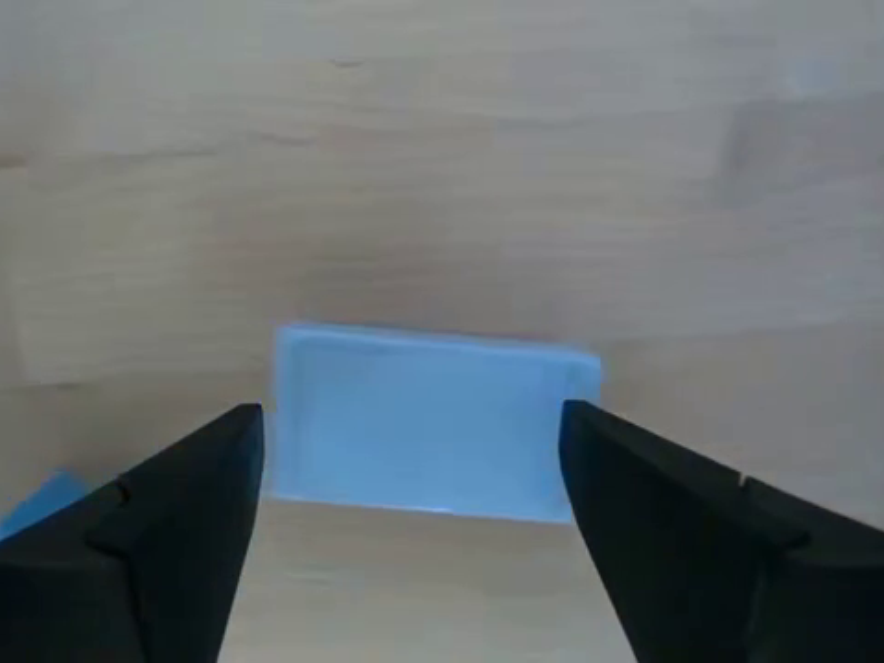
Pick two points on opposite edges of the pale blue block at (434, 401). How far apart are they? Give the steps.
True size ≈ 3.7 cm
Edges: (425, 509), (441, 335)
Apparent size = √((441 − 425)² + (509 − 335)²) = 175 px
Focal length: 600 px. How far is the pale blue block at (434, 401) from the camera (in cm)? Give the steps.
Depth = focal length × true size / apparent size = 600 × 3.7 / 175 = 12.7 cm
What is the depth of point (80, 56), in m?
0.122
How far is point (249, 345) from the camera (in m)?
0.130
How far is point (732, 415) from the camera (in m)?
0.130
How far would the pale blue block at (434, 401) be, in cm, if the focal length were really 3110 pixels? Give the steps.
Depth = focal length × true size / apparent size = 3110 × 3.7 / 175 = 65.8 cm
